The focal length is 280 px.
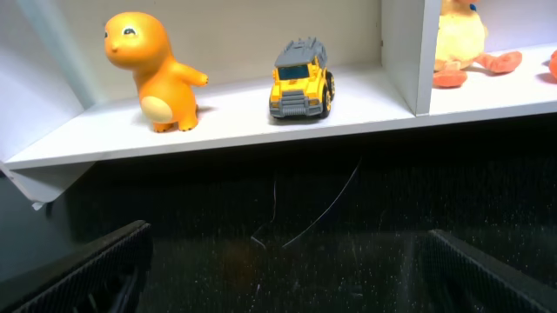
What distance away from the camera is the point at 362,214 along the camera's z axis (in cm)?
30.1

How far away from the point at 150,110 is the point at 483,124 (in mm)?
440

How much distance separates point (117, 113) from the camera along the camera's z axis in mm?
467

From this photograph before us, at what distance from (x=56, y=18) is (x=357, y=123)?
1.679 ft

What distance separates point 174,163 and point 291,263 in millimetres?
291

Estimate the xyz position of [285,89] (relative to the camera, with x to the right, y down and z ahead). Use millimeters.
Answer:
(13, -68, 285)

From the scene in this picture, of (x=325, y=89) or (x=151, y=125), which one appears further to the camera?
(x=151, y=125)

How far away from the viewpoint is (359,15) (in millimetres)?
404

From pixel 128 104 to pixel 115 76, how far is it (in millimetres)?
63

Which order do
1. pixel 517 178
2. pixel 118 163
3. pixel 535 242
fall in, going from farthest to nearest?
pixel 118 163, pixel 517 178, pixel 535 242

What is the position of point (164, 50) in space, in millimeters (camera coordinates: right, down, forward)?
(-117, -115, 302)

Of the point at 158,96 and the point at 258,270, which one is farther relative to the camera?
the point at 158,96

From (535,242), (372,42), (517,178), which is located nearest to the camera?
(535,242)

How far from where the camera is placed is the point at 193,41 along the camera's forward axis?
0.454 meters

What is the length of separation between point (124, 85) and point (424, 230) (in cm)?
52.7

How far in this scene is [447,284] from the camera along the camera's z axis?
0.271 ft

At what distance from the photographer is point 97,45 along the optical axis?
47.7cm

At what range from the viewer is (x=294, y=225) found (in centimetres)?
30.7

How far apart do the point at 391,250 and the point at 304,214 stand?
98 millimetres

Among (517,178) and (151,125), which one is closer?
(517,178)

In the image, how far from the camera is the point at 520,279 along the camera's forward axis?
0.200 feet

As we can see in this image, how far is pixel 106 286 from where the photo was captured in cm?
7.5

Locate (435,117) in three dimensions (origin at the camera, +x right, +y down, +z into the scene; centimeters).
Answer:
(15.9, -3.8, 27.2)
